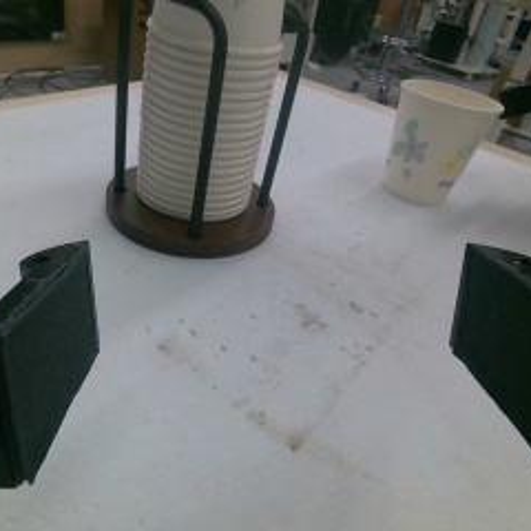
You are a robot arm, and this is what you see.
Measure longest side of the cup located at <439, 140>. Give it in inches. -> 3.8 in.
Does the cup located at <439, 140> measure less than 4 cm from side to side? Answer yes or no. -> No.
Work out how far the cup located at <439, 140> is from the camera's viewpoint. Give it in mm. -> 349 mm.
